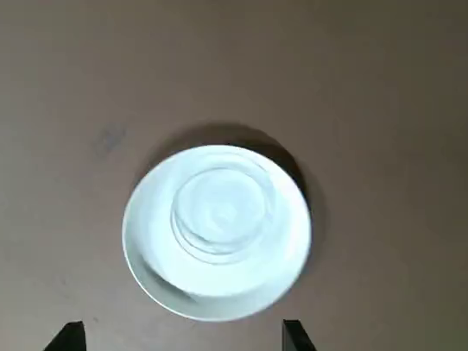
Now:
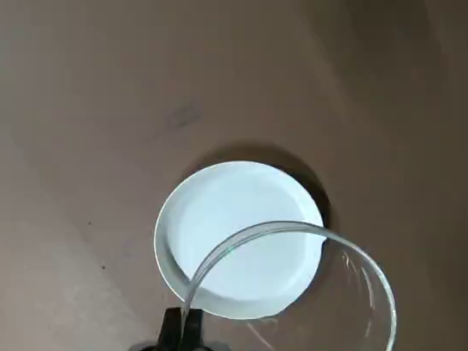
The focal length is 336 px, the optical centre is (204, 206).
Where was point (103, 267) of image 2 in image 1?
[96, 320]
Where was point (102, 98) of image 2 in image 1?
[19, 155]
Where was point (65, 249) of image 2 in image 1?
[51, 317]
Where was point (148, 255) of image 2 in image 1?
[135, 290]
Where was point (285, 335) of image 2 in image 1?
[307, 316]
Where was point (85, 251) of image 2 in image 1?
[71, 310]
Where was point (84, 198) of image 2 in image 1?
[46, 260]
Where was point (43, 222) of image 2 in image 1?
[18, 299]
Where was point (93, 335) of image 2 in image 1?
out of view
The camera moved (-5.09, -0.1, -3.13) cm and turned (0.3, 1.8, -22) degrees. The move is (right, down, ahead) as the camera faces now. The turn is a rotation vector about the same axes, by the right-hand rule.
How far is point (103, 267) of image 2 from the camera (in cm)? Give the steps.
Match in image 1: (96, 320)
Lens distortion: small
Corrected for the turn = (96, 320) rotated by (-0.3, -1.8, 22) degrees = (48, 272)
Disparity in x = 48 - 103 = -55 px
Pixels from centre = 48 - 204 = -156 px
Depth = (focal length * move right - pixels from centre * move ahead) / disparity = (336 * (-5.09) - (-156) * (-3.13)) / (-55) = (-1710.24 - 488.28) / (-55) = -2198.52 / (-55) = 40.0 cm
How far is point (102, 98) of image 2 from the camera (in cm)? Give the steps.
Match in image 1: (19, 155)
Lens distortion: small
Corrected for the turn = (19, 155) rotated by (-0.3, -1.8, 22) degrees = (39, 87)
Disparity in x = 39 - 102 = -63 px
Pixels from centre = 39 - 204 = -165 px
Depth = (focal length * move right - pixels from centre * move ahead) / disparity = (336 * (-5.09) - (-165) * (-3.13)) / (-63) = (-1710.24 - 516.45) / (-63) = -2226.69 / (-63) = 35.3 cm
